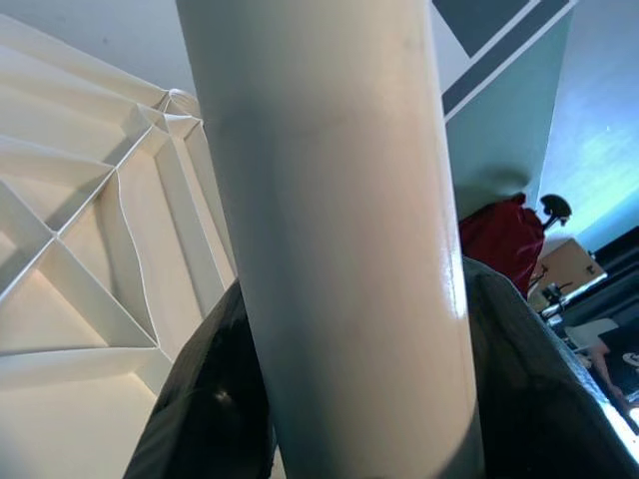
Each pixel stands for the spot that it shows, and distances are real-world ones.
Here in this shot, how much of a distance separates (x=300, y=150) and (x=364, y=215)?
12mm

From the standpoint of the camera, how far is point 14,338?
0.678 ft

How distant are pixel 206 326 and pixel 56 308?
213 mm

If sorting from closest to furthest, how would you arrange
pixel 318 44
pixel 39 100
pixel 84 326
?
pixel 318 44 → pixel 84 326 → pixel 39 100

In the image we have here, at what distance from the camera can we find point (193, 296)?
0.314 meters

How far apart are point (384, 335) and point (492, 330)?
0.070ft

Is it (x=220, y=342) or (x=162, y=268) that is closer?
(x=220, y=342)

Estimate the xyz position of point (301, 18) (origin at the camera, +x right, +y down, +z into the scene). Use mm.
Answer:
(-3, -29, 52)

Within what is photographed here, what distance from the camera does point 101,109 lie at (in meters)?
0.374

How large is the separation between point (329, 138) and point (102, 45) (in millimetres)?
560

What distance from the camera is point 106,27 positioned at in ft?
1.562

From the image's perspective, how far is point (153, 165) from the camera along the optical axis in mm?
387

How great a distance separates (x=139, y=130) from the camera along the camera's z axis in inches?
15.59

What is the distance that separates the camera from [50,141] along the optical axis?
0.312m

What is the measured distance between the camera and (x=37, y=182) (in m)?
0.276

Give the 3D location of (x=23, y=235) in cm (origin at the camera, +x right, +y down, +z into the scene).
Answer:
(-18.3, -0.3, 24.4)

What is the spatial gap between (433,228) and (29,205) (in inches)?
11.37

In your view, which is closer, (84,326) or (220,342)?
(220,342)

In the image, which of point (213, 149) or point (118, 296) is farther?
point (118, 296)

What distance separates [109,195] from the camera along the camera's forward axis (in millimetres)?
313

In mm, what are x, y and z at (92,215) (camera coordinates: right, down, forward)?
(-166, -18, 289)

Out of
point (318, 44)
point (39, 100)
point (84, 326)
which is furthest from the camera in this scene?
point (39, 100)
